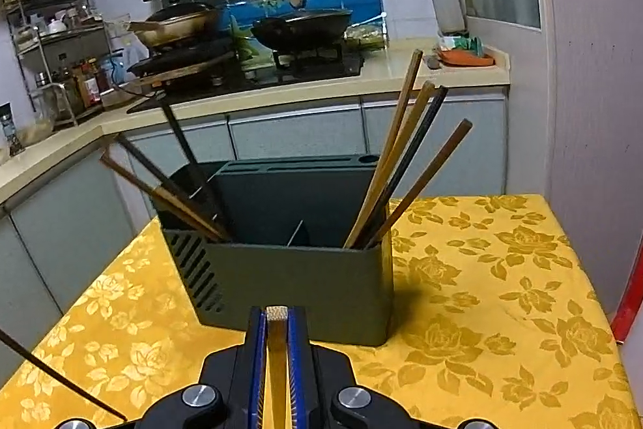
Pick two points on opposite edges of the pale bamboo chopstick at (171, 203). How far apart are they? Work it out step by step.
True span ≈ 13.0 cm
Endpoints: (102, 154), (222, 240)
Span in the image = sqrt((222 - 102)^2 + (240 - 154)^2) = 148 px
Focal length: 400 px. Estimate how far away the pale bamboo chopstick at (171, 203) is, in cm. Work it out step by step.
Distance from the camera = focal length * true span / span in the image = 400 * 13.0 / 148 = 35.1 cm
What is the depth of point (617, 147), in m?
0.589
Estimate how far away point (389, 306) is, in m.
0.374
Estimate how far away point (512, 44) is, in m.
0.754
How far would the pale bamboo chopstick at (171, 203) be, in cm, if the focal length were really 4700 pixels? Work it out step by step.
Distance from the camera = focal length * true span / span in the image = 4700 * 13.0 / 148 = 412.8 cm
